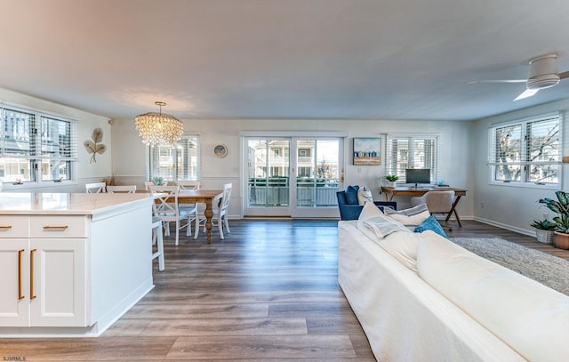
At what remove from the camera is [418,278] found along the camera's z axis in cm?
117

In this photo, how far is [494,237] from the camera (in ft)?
13.4

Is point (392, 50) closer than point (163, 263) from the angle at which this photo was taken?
Yes

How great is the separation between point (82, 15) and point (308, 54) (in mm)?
1743

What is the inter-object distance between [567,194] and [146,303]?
5.61m

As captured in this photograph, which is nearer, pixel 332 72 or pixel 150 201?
pixel 150 201

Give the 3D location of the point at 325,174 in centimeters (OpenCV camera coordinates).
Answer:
(94, -14, 569)

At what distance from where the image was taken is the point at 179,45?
2.18 meters

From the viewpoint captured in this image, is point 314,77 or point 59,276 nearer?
point 59,276

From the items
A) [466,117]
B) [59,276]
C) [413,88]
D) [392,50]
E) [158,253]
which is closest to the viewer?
[59,276]

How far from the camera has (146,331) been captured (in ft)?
5.72

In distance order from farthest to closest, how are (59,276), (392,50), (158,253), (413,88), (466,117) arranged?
(466,117), (413,88), (158,253), (392,50), (59,276)

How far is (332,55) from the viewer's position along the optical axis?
235 centimetres

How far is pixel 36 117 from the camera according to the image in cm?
390

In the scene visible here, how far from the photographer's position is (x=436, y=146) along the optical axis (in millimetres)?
5547

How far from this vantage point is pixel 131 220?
2041 mm

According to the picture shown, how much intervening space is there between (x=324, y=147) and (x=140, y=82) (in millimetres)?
3753

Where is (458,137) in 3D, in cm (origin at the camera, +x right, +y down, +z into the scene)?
(385, -97, 554)

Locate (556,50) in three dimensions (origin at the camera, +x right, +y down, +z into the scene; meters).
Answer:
(2.44, -1.17, 2.24)

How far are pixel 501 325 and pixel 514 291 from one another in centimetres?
11

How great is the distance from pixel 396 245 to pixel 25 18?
9.72 feet

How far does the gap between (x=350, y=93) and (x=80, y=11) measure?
9.72 feet

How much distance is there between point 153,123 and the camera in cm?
373
